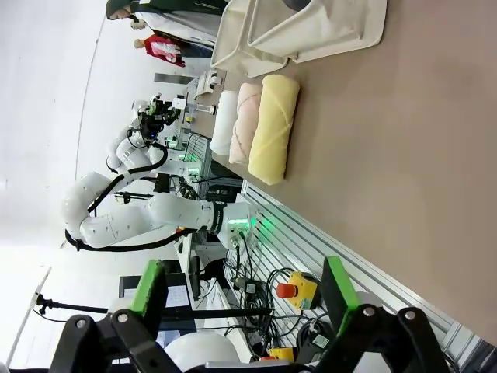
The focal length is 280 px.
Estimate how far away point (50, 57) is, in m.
3.301
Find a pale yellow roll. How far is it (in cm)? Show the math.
Location: (280, 89)
Edge pixels: (264, 182), (282, 76)
Apparent size = √((282 − 264)² + (182 − 76)²) = 108 px
True size ≈ 22.5 cm
Depth = focal length × true size / apparent size = 280 × 22.5 / 108 = 58.3 cm
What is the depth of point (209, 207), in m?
1.071
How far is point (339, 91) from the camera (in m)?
0.445
